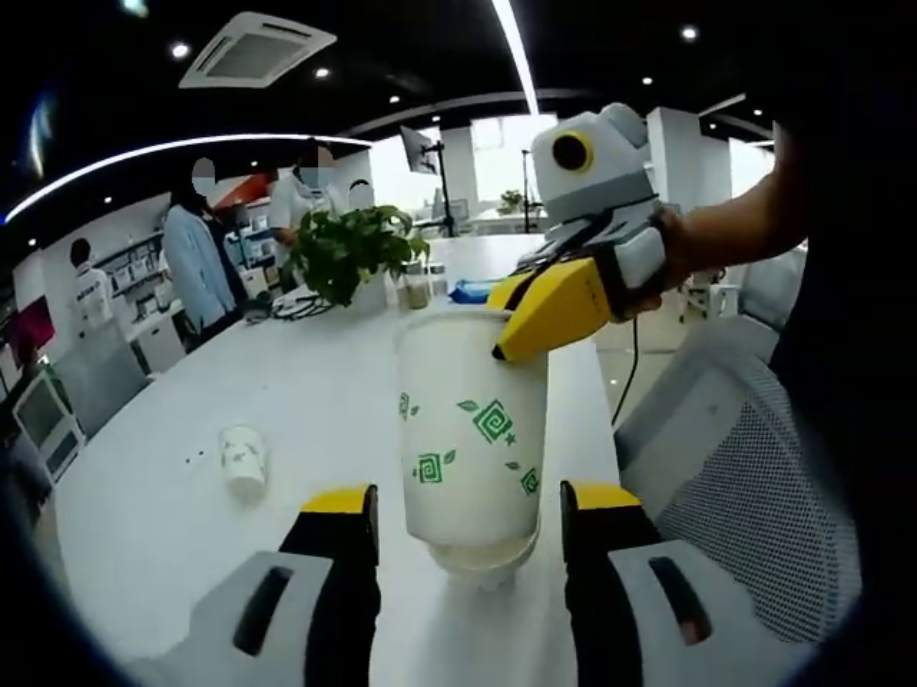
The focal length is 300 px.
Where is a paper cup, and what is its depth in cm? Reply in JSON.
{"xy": [469, 407], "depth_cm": 10.5}
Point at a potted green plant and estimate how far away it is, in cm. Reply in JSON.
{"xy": [341, 251], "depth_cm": 63.6}
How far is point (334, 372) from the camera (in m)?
0.541
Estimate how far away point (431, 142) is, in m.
2.030
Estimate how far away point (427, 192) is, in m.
5.172
